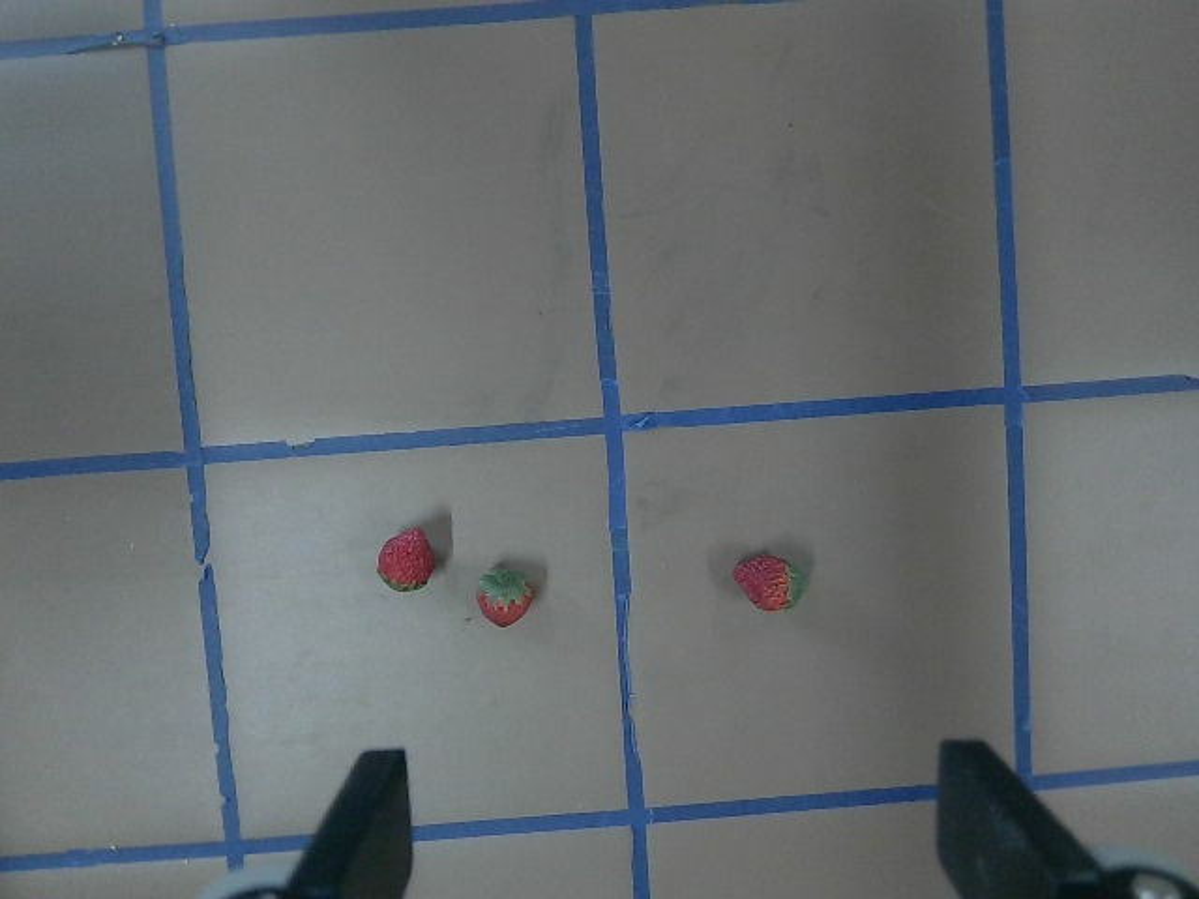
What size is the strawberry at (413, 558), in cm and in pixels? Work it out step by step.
Physical size ≈ 3.2 cm
Edges: (380, 575), (432, 549)
Size in pixels = √((432 - 380)² + (575 - 549)²) = 58 px
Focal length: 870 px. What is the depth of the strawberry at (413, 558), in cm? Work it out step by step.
Depth = focal length · physical size / size in pixels = 870 · 3.2 / 58 = 48.0 cm
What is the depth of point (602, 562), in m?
0.51
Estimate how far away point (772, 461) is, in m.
0.51
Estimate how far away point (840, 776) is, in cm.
52.6
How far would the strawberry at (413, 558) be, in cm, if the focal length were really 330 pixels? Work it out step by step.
Depth = focal length · physical size / size in pixels = 330 · 3.2 / 58 = 18.2 cm
